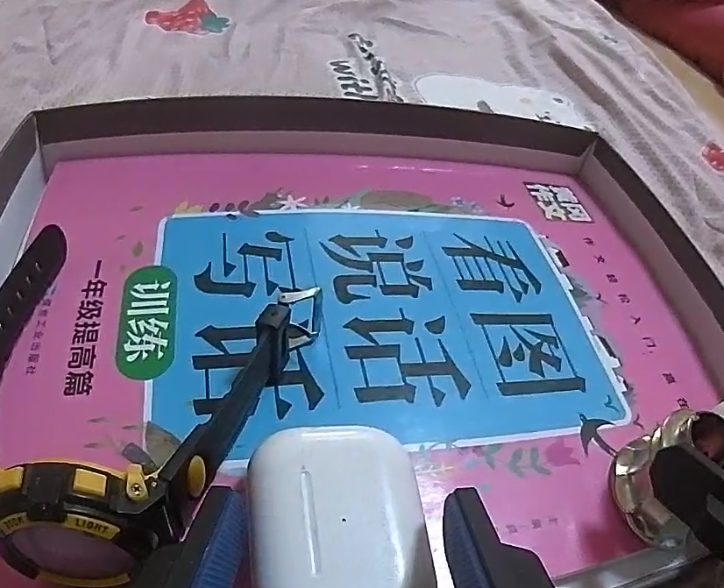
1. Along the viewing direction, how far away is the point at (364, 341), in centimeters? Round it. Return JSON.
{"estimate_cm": 18}
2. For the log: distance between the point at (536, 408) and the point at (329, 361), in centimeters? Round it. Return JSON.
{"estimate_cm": 7}
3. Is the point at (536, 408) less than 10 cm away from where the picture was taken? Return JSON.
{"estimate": false}
